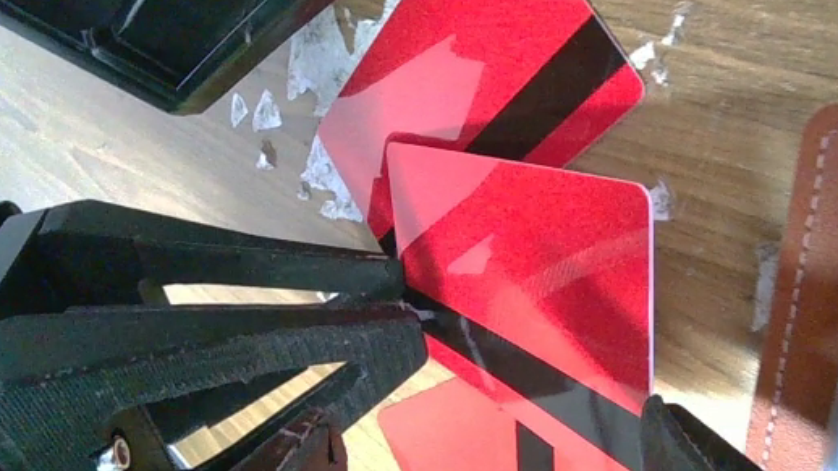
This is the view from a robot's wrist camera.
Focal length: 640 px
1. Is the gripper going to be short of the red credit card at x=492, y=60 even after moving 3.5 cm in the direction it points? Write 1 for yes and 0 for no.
1
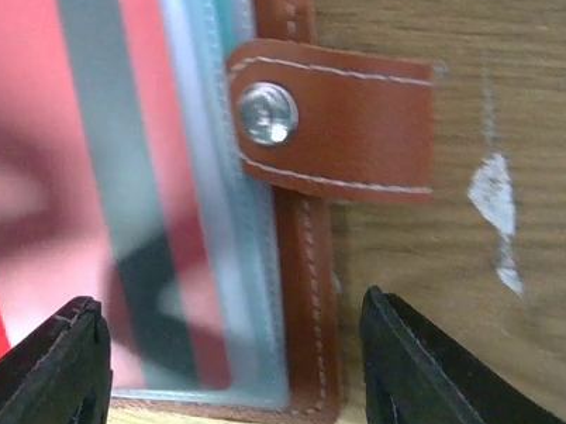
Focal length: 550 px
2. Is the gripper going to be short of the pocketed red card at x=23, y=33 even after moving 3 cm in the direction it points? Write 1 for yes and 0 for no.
0
